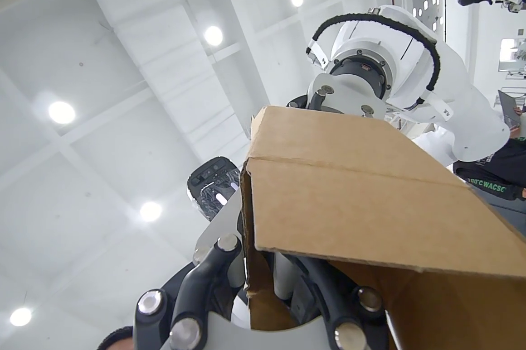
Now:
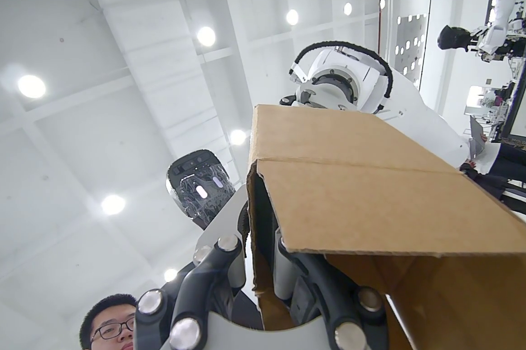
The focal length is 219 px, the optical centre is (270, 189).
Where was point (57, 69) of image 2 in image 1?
[82, 92]
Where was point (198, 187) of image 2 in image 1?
[218, 195]
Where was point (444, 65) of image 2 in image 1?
[469, 22]
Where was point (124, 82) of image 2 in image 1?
[144, 94]
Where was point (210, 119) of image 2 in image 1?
[229, 117]
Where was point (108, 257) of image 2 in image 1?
[153, 260]
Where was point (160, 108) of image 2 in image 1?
[180, 114]
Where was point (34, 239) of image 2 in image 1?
[86, 250]
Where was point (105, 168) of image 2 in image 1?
[139, 178]
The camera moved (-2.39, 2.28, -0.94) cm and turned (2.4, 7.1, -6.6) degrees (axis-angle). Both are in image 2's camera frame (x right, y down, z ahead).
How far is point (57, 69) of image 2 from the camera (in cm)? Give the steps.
Same point in image 1: (82, 92)
Lens distortion: too large to triangulate
Estimated depth ≈ 233.0 cm
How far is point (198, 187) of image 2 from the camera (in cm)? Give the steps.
Same point in image 1: (218, 195)
Lens distortion: small
Without the rotation = (218, 195) rotated by (-2.4, -7.1, 6.6) degrees = (187, 197)
Parallax in x = 187 − 198 = -11 px
Pixels from centre = 187 − 270 = -83 px
Depth = (focal length × move right − pixels from centre × move ahead) ÷ parallax = (219 × (-2.39) − (-83) × (-0.94)) ÷ (-11) = (-523.41 − 78.02) ÷ (-11) = -601.43 ÷ (-11) = 54.7 cm
